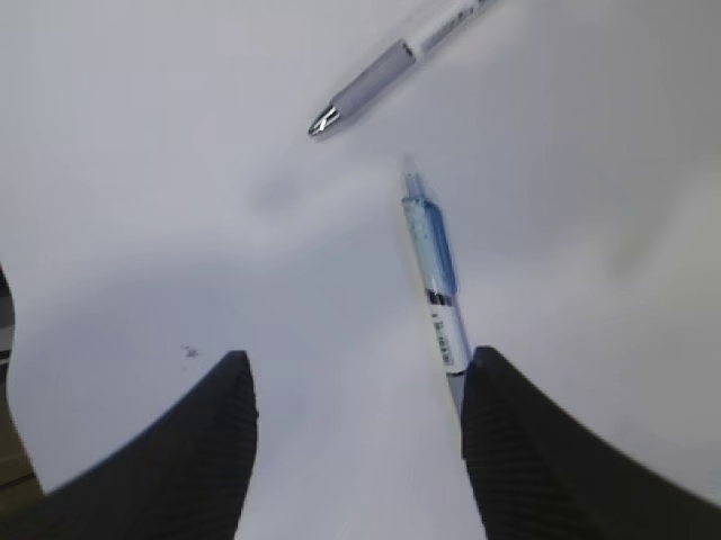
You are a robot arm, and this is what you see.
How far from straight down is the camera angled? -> About 10°
